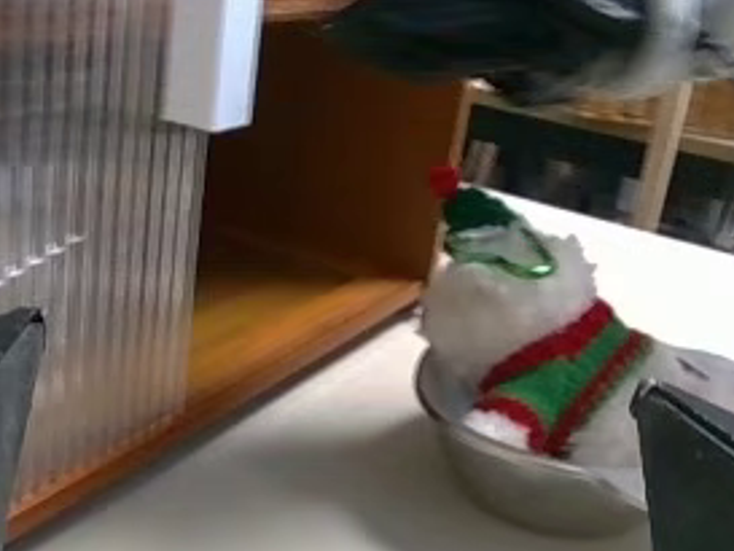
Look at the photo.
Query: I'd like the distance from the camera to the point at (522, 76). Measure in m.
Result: About 0.395m
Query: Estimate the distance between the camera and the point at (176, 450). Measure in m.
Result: About 0.399m
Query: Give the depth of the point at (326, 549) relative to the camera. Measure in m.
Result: About 0.360m
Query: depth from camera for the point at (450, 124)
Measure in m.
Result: About 0.516m
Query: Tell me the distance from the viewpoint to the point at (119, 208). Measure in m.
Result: About 0.316m
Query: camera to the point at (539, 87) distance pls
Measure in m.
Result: About 0.399m
